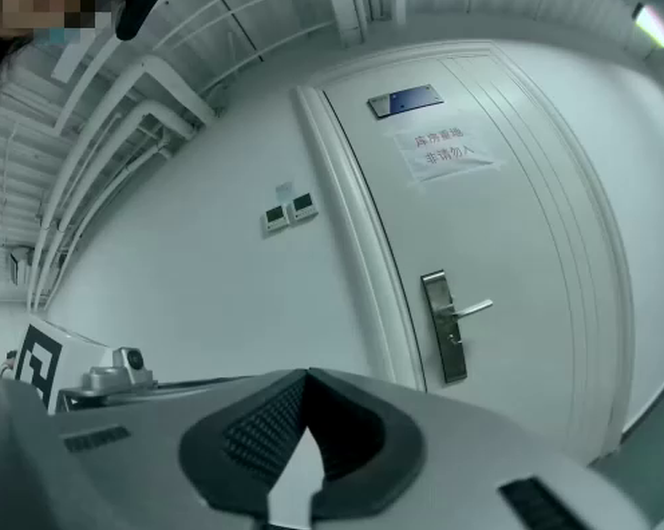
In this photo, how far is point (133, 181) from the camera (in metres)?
1.027

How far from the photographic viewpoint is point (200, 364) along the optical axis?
2.312 ft

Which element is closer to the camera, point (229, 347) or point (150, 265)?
point (229, 347)

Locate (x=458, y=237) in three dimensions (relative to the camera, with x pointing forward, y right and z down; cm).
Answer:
(56.7, 38.2, -8.3)

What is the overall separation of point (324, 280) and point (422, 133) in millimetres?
616

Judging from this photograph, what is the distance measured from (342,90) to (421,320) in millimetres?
934

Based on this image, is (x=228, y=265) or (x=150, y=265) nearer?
(x=228, y=265)

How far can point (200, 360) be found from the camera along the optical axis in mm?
707

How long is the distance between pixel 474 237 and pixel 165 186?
1.467 meters

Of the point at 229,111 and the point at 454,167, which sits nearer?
the point at 454,167

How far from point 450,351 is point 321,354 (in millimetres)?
388

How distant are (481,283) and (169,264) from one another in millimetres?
1266

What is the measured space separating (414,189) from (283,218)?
447mm

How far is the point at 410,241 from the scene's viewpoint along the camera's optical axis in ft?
1.958

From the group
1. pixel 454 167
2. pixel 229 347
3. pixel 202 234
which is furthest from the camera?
pixel 202 234

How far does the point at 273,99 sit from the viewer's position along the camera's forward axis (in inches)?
31.10

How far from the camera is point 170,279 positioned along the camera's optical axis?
0.796 metres

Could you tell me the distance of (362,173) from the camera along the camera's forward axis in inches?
25.75

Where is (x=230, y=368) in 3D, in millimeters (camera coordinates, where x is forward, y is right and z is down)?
(672, -386, 406)

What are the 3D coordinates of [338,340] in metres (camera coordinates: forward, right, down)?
(0.606, 0.021, 0.235)

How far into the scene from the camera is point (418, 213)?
1.967 feet

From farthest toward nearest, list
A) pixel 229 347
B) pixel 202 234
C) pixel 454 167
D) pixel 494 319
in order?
pixel 202 234 → pixel 229 347 → pixel 454 167 → pixel 494 319

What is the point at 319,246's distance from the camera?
25.82 inches
